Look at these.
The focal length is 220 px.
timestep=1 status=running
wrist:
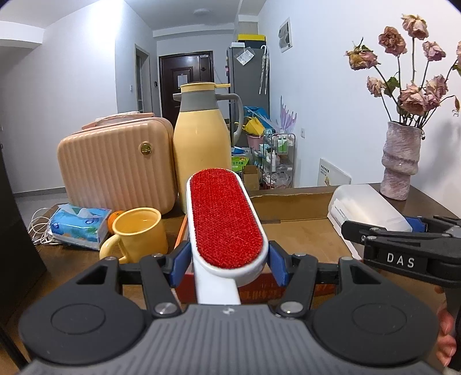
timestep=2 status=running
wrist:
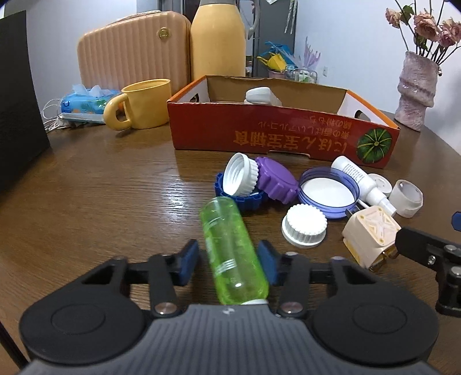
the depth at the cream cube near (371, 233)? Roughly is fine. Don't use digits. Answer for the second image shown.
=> Five inches
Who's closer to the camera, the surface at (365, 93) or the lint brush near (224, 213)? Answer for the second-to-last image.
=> The lint brush near (224, 213)
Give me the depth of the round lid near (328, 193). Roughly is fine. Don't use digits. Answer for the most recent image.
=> Nine inches
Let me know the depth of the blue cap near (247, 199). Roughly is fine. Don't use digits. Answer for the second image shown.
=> Seven inches
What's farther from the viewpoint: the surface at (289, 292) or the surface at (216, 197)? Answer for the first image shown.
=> The surface at (216, 197)
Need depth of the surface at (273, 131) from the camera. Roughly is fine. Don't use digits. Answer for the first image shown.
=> Ninety inches
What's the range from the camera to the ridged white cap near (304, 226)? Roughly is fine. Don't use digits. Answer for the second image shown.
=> Seven inches
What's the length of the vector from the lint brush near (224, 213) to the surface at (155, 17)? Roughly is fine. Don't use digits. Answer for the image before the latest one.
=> One hundred sixty-six inches
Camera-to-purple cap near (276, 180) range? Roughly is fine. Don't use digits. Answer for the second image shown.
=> Seven inches
